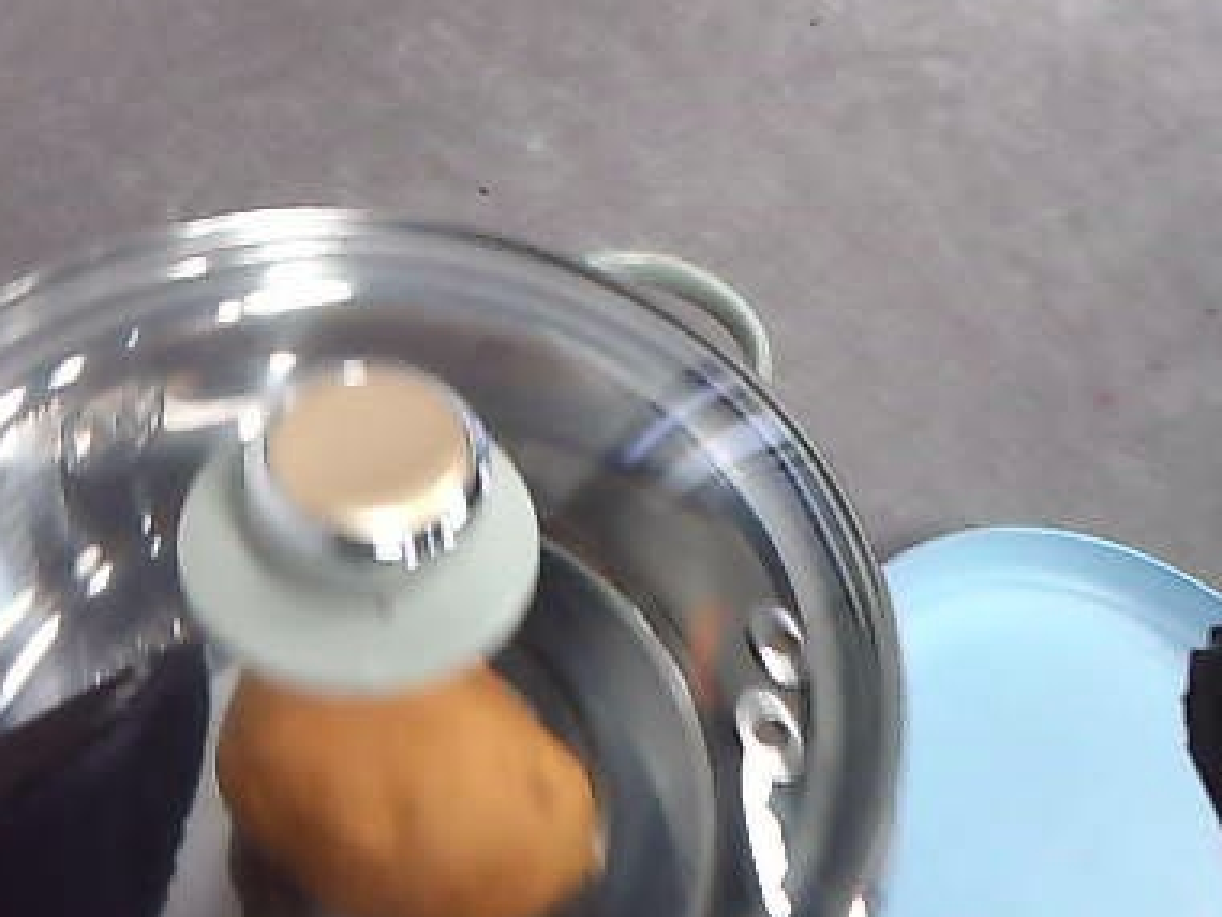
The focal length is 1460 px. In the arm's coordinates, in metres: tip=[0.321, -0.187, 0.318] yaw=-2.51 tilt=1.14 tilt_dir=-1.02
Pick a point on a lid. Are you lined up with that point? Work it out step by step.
Lid: pixel (294, 645)
Where the gripper would land if lowered straight down: below the picture
Gap right in the picture ≈ -0.056 m
Gap up in the picture ≈ 0.087 m
Picture right, in the arm's axes = (cos(yaw), sin(yaw)) = (cos(-2.51), sin(-2.51)) = (-0.807, -0.590)
Picture up, in the arm's axes = (-sin(yaw), cos(yaw)) = (0.590, -0.807)
Move = gap right × picture right + gap up × picture up = -0.056 × (-0.807, -0.590) + 0.087 × (0.590, -0.807) = (0.097, -0.037) m
Target = tip + move = (0.321, -0.187) + (0.097, -0.037) = (0.418, -0.224) m
Length of the move = √(0.097² + (-0.037)²) = 0.104 m
Lined up (within 0.02 m)? 0.104 ≥ 0.02, so no
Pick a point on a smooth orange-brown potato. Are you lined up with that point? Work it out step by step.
Smooth orange-brown potato: pixel (410, 805)
Where the gripper would land if lowered straight down: below the picture
Gap right in the picture ≈ -0.033 m
Gap up in the picture ≈ 0.089 m
Picture right, in the arm's axes = (cos(yaw), sin(yaw)) = (cos(-2.51), sin(-2.51)) = (-0.807, -0.590)
Picture up, in the arm's axes = (-sin(yaw), cos(yaw)) = (0.590, -0.807)
Move = gap right × picture right + gap up × picture up = -0.033 × (-0.807, -0.590) + 0.089 × (0.590, -0.807) = (0.079, -0.052) m
Target = tip + move = (0.321, -0.187) + (0.079, -0.052) = (0.400, -0.239) m
Length of the move = √(0.079² + (-0.052)²) = 0.095 m
Lined up (within 0.02 m)? 0.095 ≥ 0.02, so no
